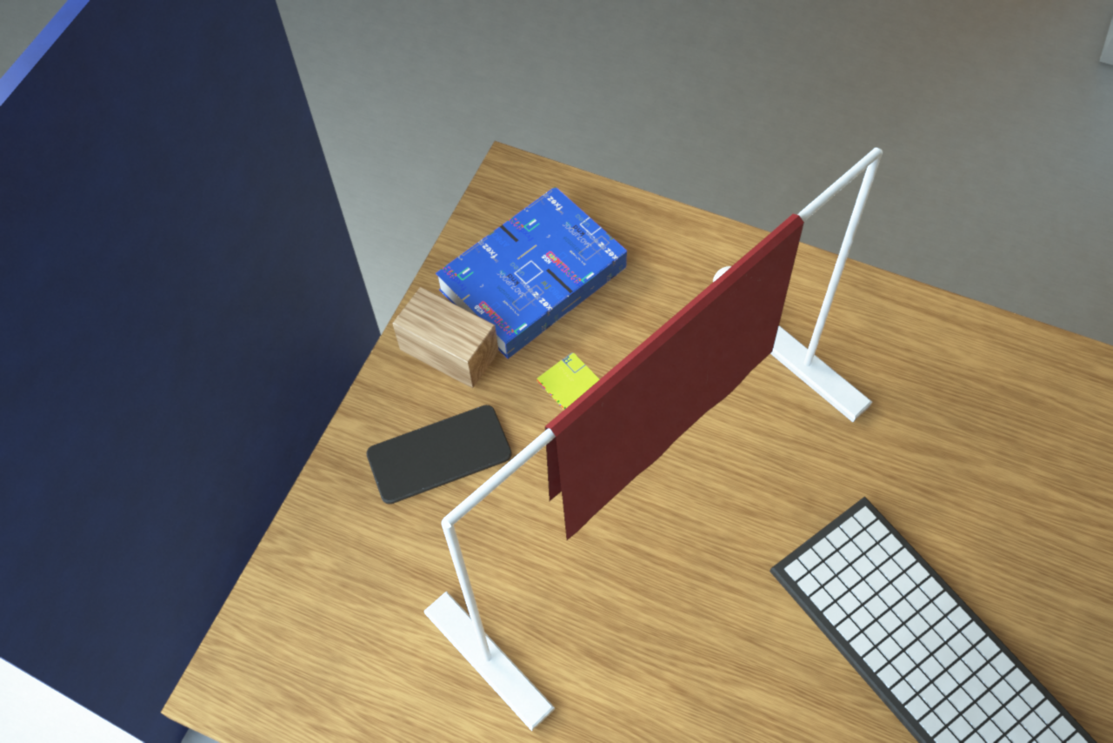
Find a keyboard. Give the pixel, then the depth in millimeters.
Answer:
(917,638), 1153 millimeters

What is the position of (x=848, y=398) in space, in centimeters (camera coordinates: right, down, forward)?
(31.8, 2.9, 128.2)

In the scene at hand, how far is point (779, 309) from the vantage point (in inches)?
41.44

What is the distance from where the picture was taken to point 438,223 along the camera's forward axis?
2450 millimetres

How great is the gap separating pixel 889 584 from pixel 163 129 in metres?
0.926

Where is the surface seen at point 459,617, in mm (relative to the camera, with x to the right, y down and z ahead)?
(-97, 246, 1177)

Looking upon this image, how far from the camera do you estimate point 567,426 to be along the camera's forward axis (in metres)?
0.865

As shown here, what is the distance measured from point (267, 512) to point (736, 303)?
122.3 cm

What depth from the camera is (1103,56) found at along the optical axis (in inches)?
101.98

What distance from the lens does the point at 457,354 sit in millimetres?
1265

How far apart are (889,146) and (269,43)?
1.497 meters

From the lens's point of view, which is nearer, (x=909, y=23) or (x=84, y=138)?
(x=84, y=138)

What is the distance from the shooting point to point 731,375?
107.3 centimetres

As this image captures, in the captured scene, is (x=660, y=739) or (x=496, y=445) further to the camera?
(x=496, y=445)

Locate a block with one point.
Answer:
(446, 337)

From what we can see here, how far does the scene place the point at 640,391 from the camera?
3.049 feet

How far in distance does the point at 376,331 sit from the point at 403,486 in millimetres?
920

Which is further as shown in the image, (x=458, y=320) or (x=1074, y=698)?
(x=458, y=320)

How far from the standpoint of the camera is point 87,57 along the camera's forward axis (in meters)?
1.165
